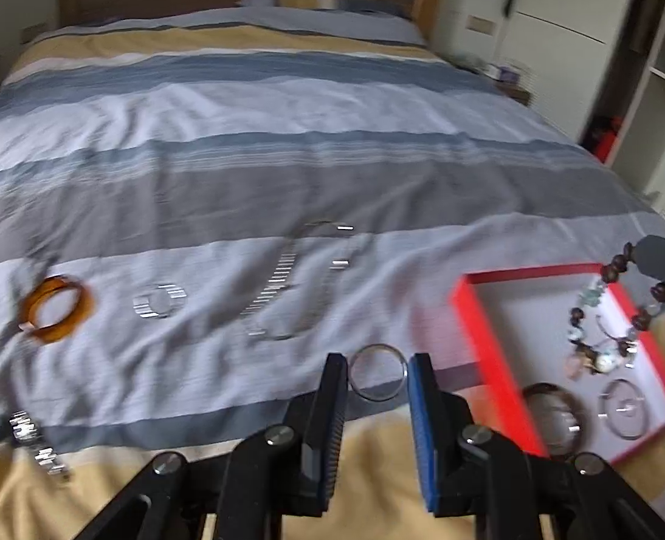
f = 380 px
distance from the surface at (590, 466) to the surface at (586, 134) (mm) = 1815
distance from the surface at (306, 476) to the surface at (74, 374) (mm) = 271
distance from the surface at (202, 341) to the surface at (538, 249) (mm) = 388
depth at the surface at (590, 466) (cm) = 6
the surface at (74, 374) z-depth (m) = 0.24
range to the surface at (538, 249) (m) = 0.41
